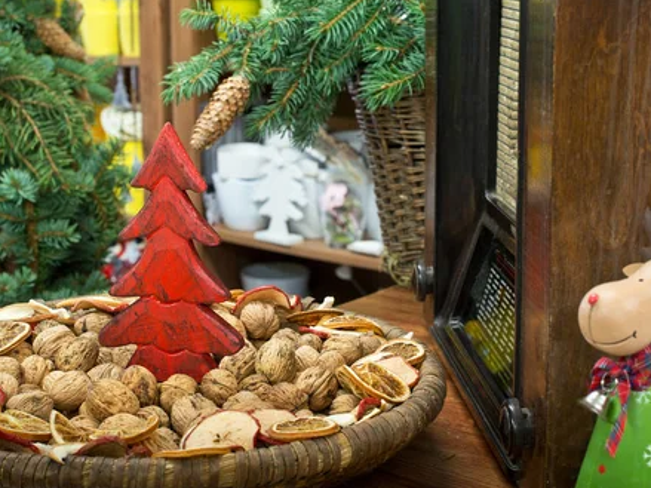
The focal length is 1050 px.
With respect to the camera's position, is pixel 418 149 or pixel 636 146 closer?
pixel 636 146

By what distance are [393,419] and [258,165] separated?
1.24 meters

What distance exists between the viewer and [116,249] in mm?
2344

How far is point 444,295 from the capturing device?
1.10 metres

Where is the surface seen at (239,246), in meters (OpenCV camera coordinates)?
(-0.18, 0.01, 2.16)

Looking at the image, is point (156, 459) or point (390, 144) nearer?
point (156, 459)

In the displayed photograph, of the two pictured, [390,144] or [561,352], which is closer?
[561,352]

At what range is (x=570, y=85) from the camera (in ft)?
2.08

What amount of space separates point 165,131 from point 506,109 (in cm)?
32

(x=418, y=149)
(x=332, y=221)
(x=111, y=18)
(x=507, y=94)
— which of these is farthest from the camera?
(x=111, y=18)

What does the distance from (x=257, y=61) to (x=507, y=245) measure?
1.45 ft

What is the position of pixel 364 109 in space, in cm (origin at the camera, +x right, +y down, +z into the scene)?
(5, -16, 126)

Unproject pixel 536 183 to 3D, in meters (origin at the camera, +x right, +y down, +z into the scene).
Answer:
(0.13, -0.04, 0.67)

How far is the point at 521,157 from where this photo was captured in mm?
702

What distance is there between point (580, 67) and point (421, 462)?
1.13 feet

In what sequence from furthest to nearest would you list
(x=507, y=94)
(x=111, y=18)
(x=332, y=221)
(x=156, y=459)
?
(x=111, y=18), (x=332, y=221), (x=507, y=94), (x=156, y=459)

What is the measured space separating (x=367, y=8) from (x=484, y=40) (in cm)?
22

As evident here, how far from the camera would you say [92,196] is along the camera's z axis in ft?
4.93

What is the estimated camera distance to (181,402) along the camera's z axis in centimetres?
73

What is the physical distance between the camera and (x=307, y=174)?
71.5 inches

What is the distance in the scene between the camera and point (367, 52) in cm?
118

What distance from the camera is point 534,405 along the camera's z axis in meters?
0.70

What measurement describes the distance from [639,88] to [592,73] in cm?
3
